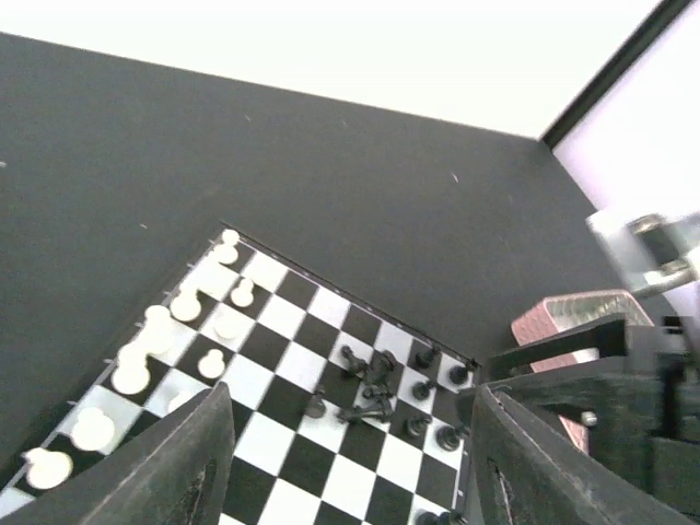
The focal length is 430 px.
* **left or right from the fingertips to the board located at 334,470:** left
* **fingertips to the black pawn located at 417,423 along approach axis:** 17.4 cm
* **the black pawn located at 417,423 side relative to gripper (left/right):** right
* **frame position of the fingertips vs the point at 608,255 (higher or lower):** lower
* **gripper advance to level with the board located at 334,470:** 12.9 cm
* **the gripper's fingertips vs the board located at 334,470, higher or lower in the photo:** higher
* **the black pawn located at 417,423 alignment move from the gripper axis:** right by 4.8 cm / down by 18.2 cm
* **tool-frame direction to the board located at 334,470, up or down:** down
